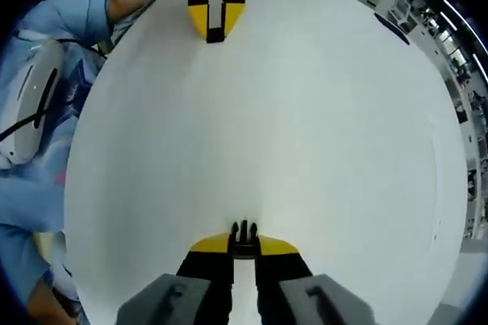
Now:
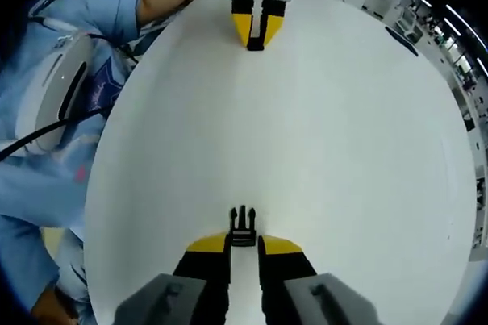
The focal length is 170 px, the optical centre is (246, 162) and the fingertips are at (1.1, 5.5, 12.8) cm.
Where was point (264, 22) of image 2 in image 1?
[224, 11]
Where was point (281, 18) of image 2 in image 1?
[241, 5]
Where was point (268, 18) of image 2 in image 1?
[226, 6]
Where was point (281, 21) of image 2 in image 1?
[242, 8]
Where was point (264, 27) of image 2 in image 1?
[224, 16]
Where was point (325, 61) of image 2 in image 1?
[297, 47]
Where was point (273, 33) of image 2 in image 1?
[233, 21]
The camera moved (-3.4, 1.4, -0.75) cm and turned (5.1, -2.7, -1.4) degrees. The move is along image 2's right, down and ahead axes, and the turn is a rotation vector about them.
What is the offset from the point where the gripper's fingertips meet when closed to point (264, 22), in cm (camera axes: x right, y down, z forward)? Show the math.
In image 1: (224, 11)
Lens distortion: too large to triangulate
Estimated depth ≈ 14.6 cm
Right of the camera ≈ 2.2 cm
Down from the camera ≈ -16.1 cm
From the fingertips = (right, down, depth) − fingertips = (2.2, -16.1, 14.6) − (1.1, 5.5, 12.8) = (1.1, -21.6, 1.8) cm
Between the fingers? no
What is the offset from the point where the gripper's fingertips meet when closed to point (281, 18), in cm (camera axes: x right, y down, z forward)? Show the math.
In image 1: (241, 5)
Lens distortion: too large to triangulate
Estimated depth ≈ 13.9 cm
Right of the camera ≈ 4.0 cm
Down from the camera ≈ -16.4 cm
From the fingertips = (right, down, depth) − fingertips = (4.0, -16.4, 13.9) − (1.1, 5.5, 12.8) = (2.9, -21.9, 1.1) cm
Between the fingers? no
